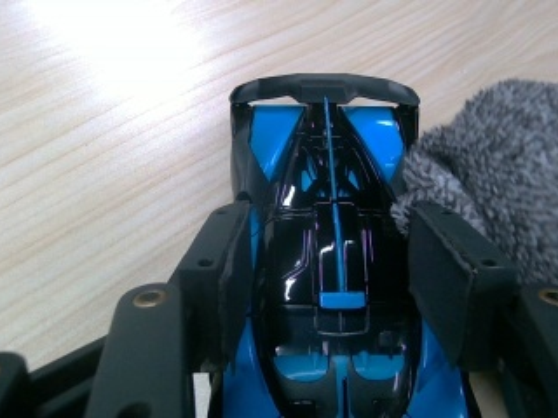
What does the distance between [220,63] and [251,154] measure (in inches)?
4.15

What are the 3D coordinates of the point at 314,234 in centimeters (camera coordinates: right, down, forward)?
(0.9, 0.6, 9.1)

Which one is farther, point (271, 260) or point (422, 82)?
point (422, 82)

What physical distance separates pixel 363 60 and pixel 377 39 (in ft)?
0.07

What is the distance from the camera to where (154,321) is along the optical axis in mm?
61

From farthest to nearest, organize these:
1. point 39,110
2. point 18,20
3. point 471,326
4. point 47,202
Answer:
1. point 18,20
2. point 39,110
3. point 47,202
4. point 471,326

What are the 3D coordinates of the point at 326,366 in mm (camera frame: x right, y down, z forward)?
(11, 34, 82)

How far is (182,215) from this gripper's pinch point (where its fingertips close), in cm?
6.3

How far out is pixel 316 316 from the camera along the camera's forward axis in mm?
84

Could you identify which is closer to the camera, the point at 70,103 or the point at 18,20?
the point at 70,103

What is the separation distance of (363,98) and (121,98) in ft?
0.39

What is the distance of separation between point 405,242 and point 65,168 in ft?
0.46

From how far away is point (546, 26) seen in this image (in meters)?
0.22

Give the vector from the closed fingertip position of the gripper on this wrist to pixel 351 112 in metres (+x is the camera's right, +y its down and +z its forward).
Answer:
(0.009, -0.039, 0.010)

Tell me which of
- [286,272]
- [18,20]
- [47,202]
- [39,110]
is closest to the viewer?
[286,272]

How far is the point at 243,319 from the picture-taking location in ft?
0.27

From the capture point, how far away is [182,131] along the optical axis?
17.1 cm

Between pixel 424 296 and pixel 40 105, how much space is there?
0.18 meters

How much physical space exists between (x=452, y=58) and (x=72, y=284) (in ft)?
0.69

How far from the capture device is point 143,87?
0.19 metres

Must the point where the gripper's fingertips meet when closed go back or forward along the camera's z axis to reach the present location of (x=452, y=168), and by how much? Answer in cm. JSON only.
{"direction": "back", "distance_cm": 2.3}

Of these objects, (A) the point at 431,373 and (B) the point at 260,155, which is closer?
(A) the point at 431,373

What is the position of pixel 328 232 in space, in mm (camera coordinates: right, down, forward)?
(12, 6, 90)

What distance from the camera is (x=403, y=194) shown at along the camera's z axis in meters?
0.10

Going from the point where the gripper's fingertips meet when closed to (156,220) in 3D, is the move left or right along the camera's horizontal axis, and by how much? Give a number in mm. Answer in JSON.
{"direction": "left", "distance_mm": 61}

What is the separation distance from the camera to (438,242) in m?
0.08

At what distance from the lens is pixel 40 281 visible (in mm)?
133
